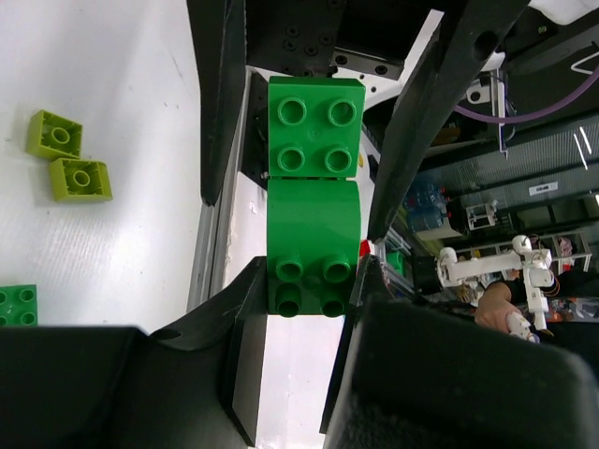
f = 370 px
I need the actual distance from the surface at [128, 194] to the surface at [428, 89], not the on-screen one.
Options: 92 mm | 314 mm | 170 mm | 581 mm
314 mm

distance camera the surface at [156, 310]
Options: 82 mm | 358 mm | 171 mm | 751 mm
358 mm

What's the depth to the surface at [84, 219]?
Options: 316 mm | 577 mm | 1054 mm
316 mm

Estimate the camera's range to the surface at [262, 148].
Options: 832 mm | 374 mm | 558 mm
558 mm

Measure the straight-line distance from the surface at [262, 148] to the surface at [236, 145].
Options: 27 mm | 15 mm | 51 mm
51 mm

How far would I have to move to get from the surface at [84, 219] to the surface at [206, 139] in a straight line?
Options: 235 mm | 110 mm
235 mm

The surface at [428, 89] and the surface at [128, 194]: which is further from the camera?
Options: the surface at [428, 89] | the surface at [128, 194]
the surface at [128, 194]

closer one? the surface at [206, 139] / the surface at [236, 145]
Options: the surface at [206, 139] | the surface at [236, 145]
the surface at [206, 139]

